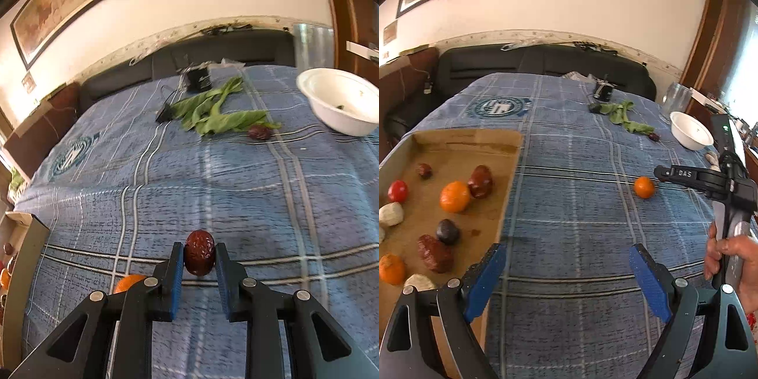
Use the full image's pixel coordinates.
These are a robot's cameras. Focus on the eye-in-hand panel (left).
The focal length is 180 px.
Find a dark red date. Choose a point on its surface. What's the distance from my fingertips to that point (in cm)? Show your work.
Where the fingertips would meet: at (198, 250), depth: about 12.9 cm
Dark red date: at (199, 252), depth: about 11.1 cm
Ahead = object depth - fingertip depth = 11.1 - 12.9 = -1.8 cm
Right of the fingertips: about 0.1 cm
Down from the fingertips: about -0.4 cm
Distance = sqrt(ahead^2 + right^2 + down^2) = sqrt((-1.8)^2 + 0.1^2 + (-0.4)^2) = 1.8 cm
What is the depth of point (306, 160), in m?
0.147
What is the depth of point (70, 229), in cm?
18.6
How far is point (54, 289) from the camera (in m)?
0.138
